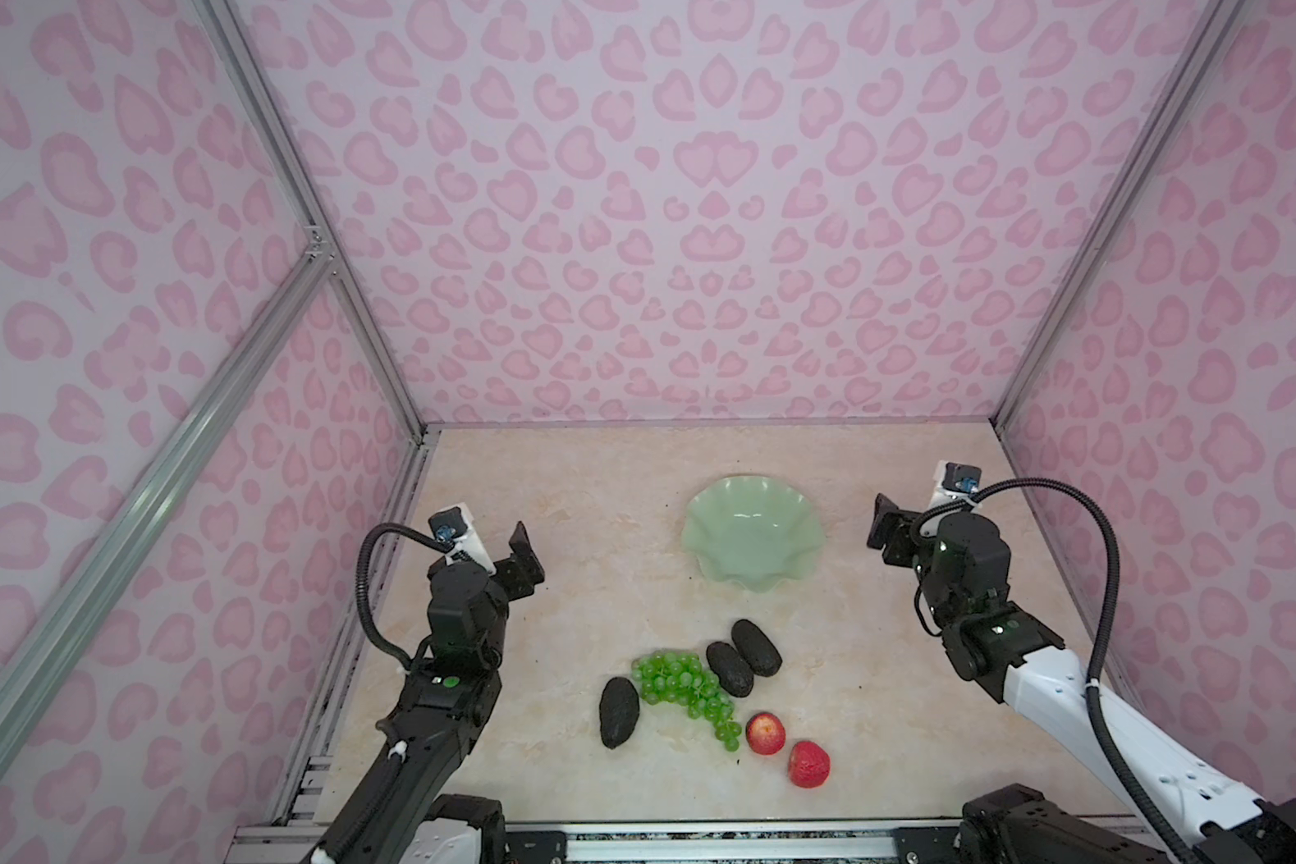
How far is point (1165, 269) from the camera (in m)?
0.859
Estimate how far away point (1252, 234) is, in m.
0.738
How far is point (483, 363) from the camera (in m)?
1.158
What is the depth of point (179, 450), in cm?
66.5
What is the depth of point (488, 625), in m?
0.638
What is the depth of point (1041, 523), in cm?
112.9
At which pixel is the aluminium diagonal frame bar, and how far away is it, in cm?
(60, 630), 52.9 cm
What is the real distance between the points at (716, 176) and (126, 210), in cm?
70.5
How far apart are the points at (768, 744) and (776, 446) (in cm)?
57.0
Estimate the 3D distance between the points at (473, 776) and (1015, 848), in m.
0.655
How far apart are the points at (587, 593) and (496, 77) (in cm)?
74.9
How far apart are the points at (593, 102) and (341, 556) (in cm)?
81.0
